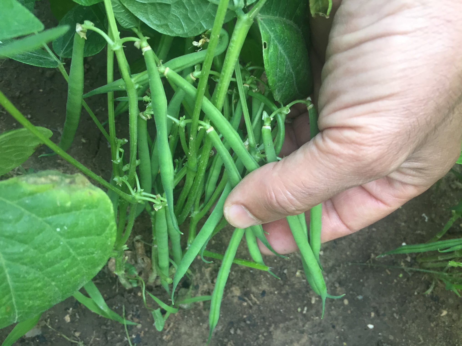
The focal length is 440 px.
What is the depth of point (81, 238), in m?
0.21
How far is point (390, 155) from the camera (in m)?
0.24
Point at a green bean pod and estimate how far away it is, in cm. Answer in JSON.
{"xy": [161, 128], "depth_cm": 23.1}
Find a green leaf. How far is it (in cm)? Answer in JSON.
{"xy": [98, 303], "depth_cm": 32.9}
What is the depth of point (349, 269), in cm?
44.5
